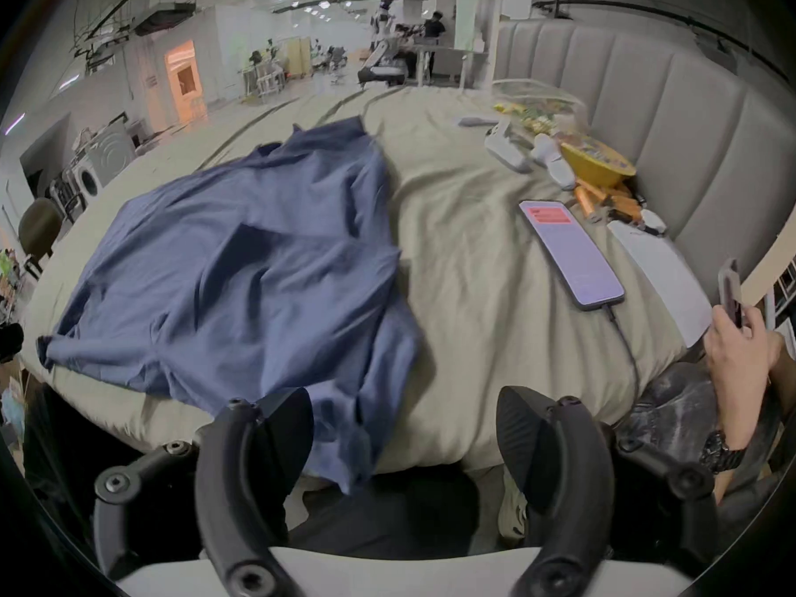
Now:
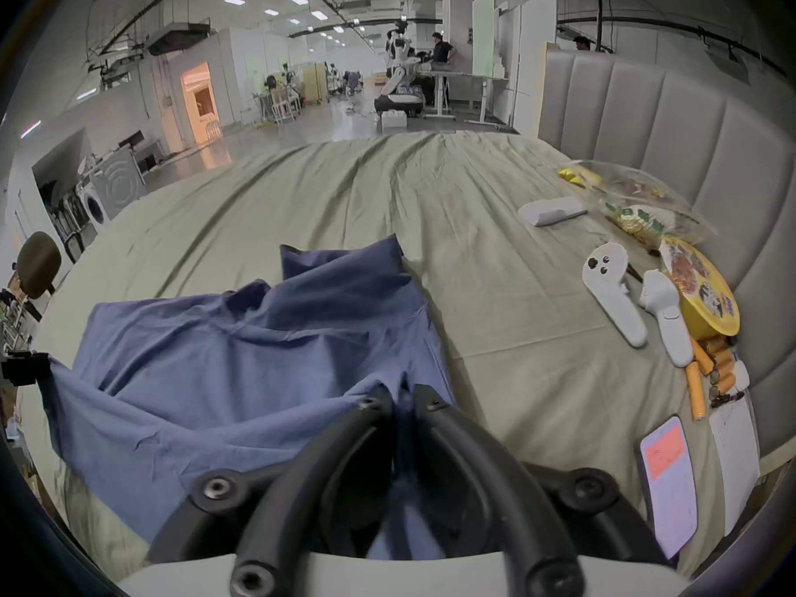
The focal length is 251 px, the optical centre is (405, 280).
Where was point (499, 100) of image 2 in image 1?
[480, 73]
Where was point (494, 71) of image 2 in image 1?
[474, 45]
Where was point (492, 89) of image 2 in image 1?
[472, 63]
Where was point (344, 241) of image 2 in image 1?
hidden
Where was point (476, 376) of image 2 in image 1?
[399, 166]
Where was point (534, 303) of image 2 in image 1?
[443, 148]
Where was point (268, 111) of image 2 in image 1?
[253, 86]
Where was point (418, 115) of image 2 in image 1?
[400, 86]
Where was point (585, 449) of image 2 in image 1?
[469, 196]
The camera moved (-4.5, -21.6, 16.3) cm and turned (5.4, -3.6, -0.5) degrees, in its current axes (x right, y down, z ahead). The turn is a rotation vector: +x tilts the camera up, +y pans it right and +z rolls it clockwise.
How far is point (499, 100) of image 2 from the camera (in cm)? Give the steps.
Match in image 1: (480, 73)
Lens distortion: too large to triangulate
Depth ≈ 281.0 cm
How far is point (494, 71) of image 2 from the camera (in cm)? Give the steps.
Match in image 1: (474, 45)
Lens distortion: too large to triangulate
Depth ≈ 236.3 cm
